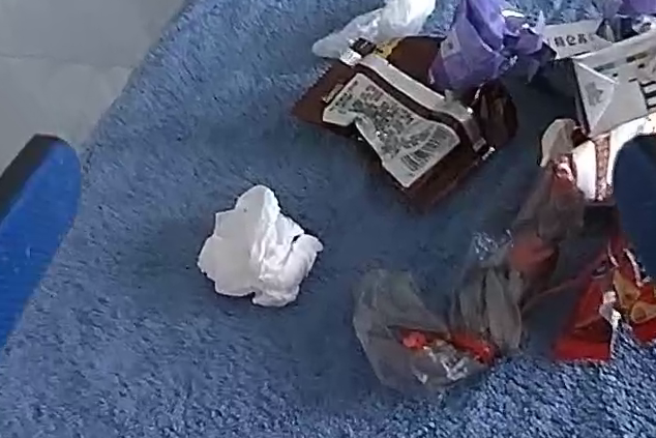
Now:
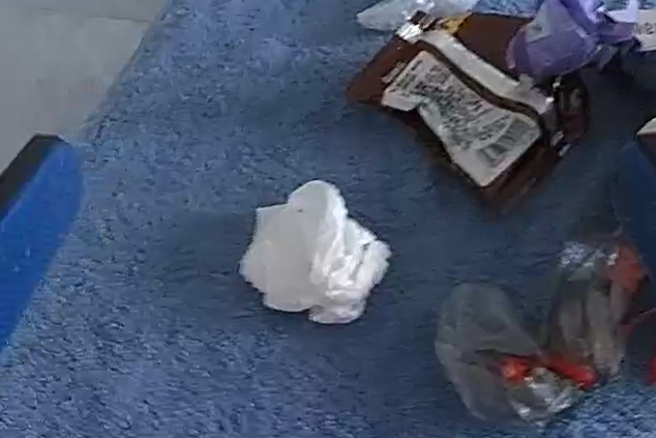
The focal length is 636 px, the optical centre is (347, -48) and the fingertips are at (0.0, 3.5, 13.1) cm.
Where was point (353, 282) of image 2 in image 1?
[282, 267]
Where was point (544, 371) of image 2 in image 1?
[444, 343]
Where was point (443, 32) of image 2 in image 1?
[378, 56]
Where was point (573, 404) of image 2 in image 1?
[473, 375]
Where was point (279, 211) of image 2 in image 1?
[231, 213]
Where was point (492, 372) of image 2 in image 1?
[399, 344]
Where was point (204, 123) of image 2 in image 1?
[177, 145]
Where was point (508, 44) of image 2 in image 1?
[431, 62]
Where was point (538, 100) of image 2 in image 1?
[459, 111]
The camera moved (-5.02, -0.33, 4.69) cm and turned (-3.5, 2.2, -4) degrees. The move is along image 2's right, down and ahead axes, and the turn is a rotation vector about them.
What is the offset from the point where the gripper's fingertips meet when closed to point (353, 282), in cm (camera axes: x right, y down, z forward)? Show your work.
Same point in image 1: (282, 267)
Lens distortion: too large to triangulate
Depth by eye ≈ 21.9 cm
Right of the camera ≈ 0.2 cm
Down from the camera ≈ 12.6 cm
Offset = (right, down, depth) - fingertips = (0.2, 12.6, 21.9) - (0.0, 3.5, 13.1) = (0.2, 9.1, 8.8) cm
Between the fingers? no
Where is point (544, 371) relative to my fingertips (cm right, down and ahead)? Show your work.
Same point in image 1: (444, 343)
Lens distortion: too large to triangulate
Depth by eye ≈ 18.0 cm
Right of the camera ≈ 6.9 cm
Down from the camera ≈ 14.7 cm
Offset = (right, down, depth) - fingertips = (6.9, 14.7, 18.0) - (0.0, 3.5, 13.1) = (6.9, 11.2, 4.9) cm
Between the fingers? no
